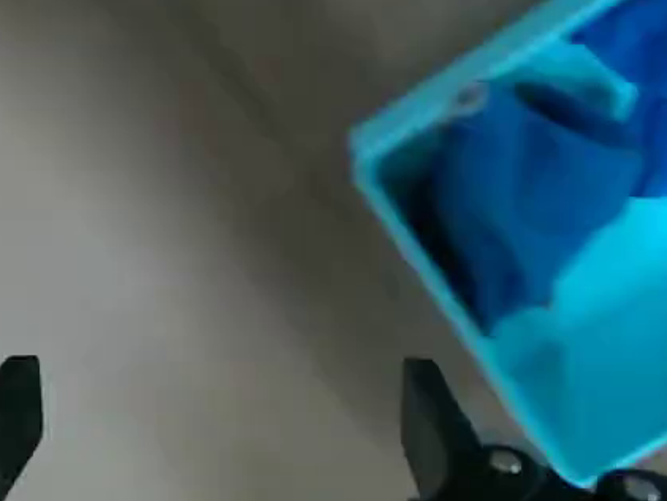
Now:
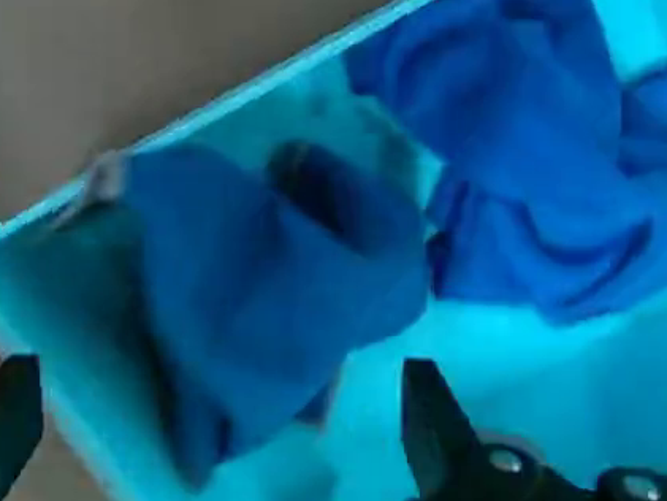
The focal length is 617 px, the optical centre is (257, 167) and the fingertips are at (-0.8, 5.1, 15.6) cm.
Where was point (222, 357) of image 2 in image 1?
[519, 226]
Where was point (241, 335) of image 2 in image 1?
[531, 209]
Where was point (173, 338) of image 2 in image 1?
[492, 212]
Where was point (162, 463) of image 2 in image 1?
[461, 314]
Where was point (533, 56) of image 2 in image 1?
out of view
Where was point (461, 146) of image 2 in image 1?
[663, 72]
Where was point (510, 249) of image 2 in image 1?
out of view
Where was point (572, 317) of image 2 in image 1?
out of view
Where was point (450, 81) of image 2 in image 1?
[652, 27]
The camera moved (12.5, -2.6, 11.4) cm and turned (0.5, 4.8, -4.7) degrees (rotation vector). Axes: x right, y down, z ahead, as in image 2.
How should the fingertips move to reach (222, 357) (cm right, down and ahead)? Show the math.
Same point in image 1: (519, 226)
Lens distortion: small
With the camera's turn undone = (519, 226) rotated by (-0.5, -4.8, 4.7) degrees = (455, 248)
Parallax in x = 455 − 222 = 233 px
Pixels from centre = 455 − 257 = 198 px
Depth = (focal length × move right − pixels from centre × move ahead) / parallax = (617 × 12.5 − 198 × 11.4) / 233 = (7712.5 − 2257.2) / 233 = 5455.3 / 233 = 23.4 cm
Right of the camera = (x − centre x) × depth / focal length = (222 − 257) × 23.4 / 617 = -1.3 cm
Down from the camera = (y − centre y) × depth / focal length = (357 − 167) × 23.4 / 617 = 7.2 cm
From the fingertips = (right, down, depth) − fingertips = (-1.3, 7.2, 23.4) − (-0.8, 5.1, 15.6) = (-0.5, 2.1, 7.8) cm
Is that point where the fingertips would close? no
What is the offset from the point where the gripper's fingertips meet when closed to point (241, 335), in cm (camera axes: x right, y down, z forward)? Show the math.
Same point in image 1: (531, 209)
Lens distortion: small
With the camera's turn undone = (531, 209) rotated by (-0.5, -4.8, 4.7) degrees = (467, 233)
Parallax in x = 467 − 241 = 226 px
Pixels from centre = 467 − 257 = 210 px
Depth = (focal length × move right − pixels from centre × move ahead) / parallax = (617 × 12.5 − 210 × 11.4) / 226 = (7712.5 − 2394) / 226 = 5318.5 / 226 = 23.5 cm
Right of the camera = (x − centre x) × depth / focal length = (241 − 257) × 23.5 / 617 = -0.6 cm
Down from the camera = (y − centre y) × depth / focal length = (335 − 167) × 23.5 / 617 = 6.4 cm
From the fingertips = (right, down, depth) − fingertips = (-0.6, 6.4, 23.5) − (-0.8, 5.1, 15.6) = (0.2, 1.3, 7.9) cm
Is that point where the fingertips would close? no
